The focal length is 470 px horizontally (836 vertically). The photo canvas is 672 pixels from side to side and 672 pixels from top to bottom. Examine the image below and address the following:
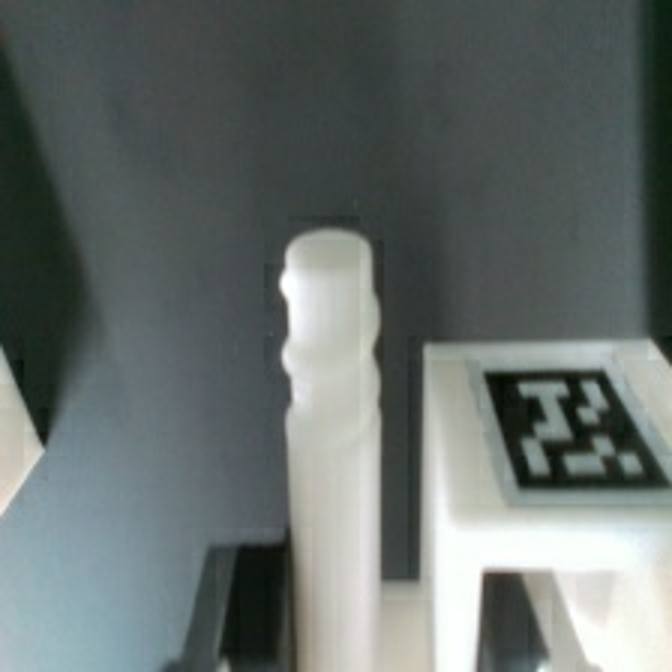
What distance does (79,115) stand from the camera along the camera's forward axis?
5.52 inches

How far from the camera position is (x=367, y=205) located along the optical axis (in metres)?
0.143

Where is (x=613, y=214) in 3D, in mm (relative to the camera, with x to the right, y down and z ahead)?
(81, -19, 142)

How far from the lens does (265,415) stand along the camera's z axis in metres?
0.158

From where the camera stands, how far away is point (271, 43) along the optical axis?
5.31 inches

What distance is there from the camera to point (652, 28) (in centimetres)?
13.1

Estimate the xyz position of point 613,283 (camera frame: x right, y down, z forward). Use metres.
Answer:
(0.084, -0.008, 0.146)

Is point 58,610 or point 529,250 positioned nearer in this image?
point 529,250

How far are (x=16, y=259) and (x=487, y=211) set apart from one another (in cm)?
14.7

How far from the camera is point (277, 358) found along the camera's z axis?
0.506ft

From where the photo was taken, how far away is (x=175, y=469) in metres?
0.163

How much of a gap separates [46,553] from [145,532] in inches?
1.48

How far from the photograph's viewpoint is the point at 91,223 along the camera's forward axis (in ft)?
0.482

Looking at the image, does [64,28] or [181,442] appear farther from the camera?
[181,442]

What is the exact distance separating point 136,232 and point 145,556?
0.067 metres

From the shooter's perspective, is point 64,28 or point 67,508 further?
point 67,508

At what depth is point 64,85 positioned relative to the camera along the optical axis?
5.46 inches

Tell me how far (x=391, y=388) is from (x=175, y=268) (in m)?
0.072

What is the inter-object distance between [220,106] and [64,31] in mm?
45

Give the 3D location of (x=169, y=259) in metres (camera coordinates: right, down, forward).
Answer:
(-0.054, -0.013, 0.148)

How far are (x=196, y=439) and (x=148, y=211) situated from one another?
0.045m
